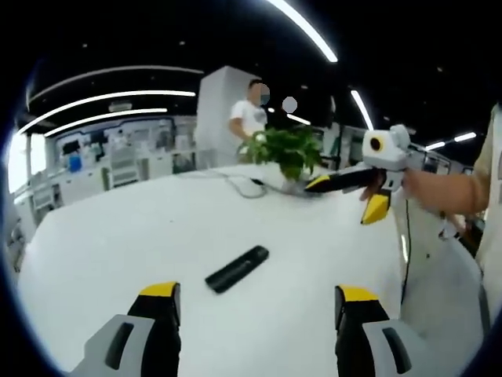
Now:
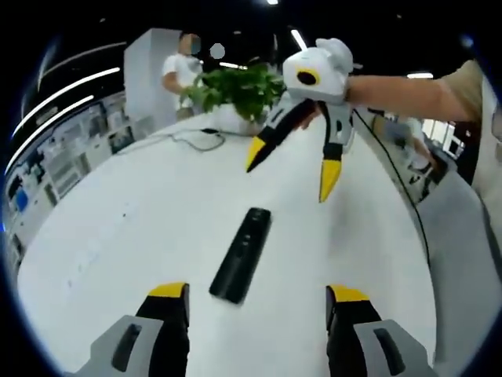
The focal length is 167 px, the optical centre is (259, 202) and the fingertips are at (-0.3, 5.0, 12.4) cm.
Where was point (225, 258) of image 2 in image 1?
[225, 267]
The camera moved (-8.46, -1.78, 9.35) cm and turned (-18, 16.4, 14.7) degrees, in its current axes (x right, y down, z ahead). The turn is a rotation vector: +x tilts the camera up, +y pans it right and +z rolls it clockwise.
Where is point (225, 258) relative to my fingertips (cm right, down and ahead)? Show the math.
Same point in image 1: (225, 267)
Lens distortion: small
Corrected for the turn = (225, 267) rotated by (18, -16.4, -14.7) degrees = (188, 227)
Disparity in x = 188 − 225 = -37 px
Pixels from centre = 188 − 259 = -71 px
Depth = (focal length × move right − pixels from centre × move ahead) / disparity = (167 × (-8.46) − (-71) × 9.35) / (-37) = (-1412.82 − (-663.85)) / (-37) = -748.97 / (-37) = 20.2 cm
Right of the camera ≈ -4.3 cm
Down from the camera ≈ 7.1 cm
Offset = (right, down, depth) − fingertips = (-4.3, 7.1, 20.2) − (-0.3, 5.0, 12.4) = (-4.0, 2.1, 7.8) cm
Would closing now pinch that exact spot? no
